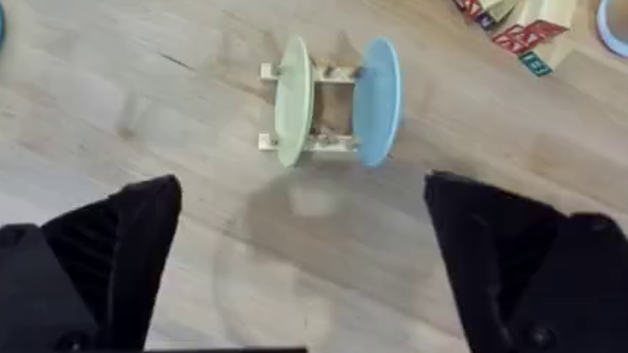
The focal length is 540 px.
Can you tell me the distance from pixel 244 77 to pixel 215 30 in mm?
55

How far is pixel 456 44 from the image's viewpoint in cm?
54.7

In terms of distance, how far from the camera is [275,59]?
53.0 centimetres

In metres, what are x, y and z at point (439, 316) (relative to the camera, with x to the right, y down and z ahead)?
(0.123, 0.138, 0.543)

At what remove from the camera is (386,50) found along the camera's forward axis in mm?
448

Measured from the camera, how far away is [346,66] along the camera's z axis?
0.536 m

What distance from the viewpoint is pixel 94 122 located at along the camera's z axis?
0.513m

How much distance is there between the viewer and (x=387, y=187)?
53.9 centimetres

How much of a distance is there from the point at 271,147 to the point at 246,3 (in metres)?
0.148

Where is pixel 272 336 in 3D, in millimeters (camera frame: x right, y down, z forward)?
(-40, 154, 528)

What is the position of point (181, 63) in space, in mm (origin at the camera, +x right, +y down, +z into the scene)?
(-130, -111, 521)

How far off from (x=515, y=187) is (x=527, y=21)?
166 mm

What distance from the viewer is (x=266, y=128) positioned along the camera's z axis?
20.79 inches

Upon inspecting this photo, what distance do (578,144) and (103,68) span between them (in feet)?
1.585

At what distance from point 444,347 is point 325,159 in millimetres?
220

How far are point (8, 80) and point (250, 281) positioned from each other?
0.998 ft

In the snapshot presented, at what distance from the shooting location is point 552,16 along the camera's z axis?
462mm

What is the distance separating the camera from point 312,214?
53.2 centimetres
